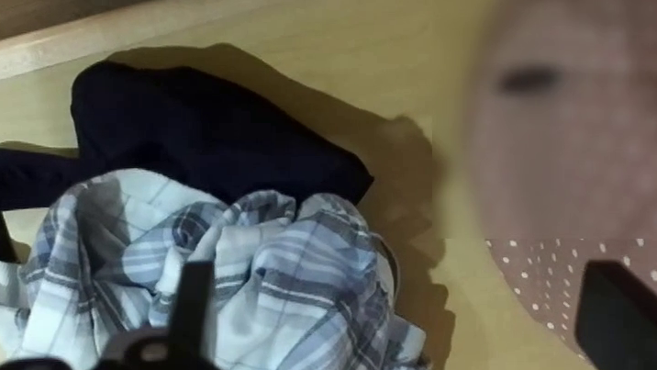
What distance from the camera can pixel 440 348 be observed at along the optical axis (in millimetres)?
508

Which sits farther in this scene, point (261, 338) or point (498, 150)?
point (498, 150)

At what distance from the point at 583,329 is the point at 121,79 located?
12.88 inches

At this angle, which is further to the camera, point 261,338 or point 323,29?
point 323,29

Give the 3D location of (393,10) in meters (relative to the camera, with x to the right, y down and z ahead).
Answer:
(0.043, -0.118, 0.470)

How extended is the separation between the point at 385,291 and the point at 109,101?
0.202 m

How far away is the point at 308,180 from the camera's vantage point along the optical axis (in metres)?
0.423

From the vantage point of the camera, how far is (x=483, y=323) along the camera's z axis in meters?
0.509

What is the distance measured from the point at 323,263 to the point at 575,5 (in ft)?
0.603

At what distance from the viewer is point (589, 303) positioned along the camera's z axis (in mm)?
160

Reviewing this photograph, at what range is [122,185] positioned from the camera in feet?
1.302

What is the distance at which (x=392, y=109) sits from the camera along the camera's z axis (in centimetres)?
47.9

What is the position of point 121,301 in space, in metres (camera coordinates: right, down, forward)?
(-0.127, 0.071, 0.400)

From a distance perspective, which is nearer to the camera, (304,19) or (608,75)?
(608,75)

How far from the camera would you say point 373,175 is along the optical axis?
48.4cm

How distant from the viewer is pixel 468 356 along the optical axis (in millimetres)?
512

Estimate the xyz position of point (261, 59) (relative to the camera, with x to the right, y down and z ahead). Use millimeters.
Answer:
(-46, -86, 464)

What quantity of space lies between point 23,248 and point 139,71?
15.5cm

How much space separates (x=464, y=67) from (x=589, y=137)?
15.5 centimetres

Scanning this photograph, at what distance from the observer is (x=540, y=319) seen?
1.539 feet

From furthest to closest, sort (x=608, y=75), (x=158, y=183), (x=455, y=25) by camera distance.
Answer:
(x=455, y=25), (x=158, y=183), (x=608, y=75)

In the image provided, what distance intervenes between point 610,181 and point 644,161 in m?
0.024

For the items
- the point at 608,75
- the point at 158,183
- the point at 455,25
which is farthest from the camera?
the point at 455,25
